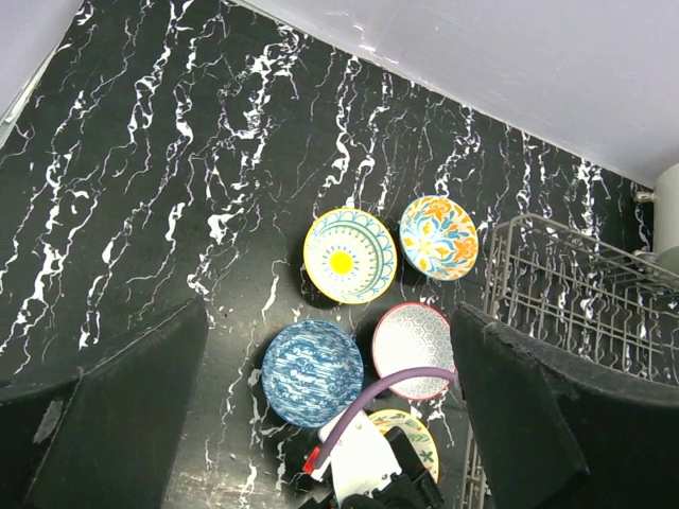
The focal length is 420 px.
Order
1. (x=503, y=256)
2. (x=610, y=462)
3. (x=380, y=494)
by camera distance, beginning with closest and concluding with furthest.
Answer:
1. (x=610, y=462)
2. (x=380, y=494)
3. (x=503, y=256)

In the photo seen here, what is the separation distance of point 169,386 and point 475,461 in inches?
21.91

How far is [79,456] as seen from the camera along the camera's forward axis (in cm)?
7.5

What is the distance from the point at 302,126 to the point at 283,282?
0.233m

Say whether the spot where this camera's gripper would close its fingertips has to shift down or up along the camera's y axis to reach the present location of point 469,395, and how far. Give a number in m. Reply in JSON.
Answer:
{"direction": "down", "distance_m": 0.023}

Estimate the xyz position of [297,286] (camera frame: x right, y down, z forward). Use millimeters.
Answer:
(-45, 38, 543)

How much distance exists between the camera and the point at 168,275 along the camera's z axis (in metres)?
0.497

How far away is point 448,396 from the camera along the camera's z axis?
57.2 cm

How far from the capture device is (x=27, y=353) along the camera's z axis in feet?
1.421

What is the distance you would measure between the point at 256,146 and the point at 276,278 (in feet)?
0.611

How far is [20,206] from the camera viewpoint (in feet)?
1.524

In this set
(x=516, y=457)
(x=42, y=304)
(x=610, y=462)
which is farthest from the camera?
(x=42, y=304)

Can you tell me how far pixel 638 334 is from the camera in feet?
2.325

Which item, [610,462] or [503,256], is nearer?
[610,462]

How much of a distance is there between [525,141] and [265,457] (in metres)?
0.664

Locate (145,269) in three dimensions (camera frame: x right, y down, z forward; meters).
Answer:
(-0.220, 0.015, 0.490)

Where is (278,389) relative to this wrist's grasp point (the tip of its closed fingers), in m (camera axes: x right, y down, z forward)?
(-0.060, 0.135, 0.335)

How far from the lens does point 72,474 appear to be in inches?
2.90

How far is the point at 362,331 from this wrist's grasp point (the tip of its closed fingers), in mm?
416

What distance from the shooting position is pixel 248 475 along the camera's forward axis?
1.544ft

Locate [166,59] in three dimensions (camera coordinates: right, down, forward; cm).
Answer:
(-22.7, -27.0, 56.3)

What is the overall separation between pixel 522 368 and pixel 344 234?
0.470m

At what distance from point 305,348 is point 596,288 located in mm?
525

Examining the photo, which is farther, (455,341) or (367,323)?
(367,323)

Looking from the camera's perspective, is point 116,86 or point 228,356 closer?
point 228,356

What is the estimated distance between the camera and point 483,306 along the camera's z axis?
62.5cm

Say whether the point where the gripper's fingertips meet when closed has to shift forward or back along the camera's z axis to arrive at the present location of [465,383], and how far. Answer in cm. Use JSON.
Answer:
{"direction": "back", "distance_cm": 1.8}
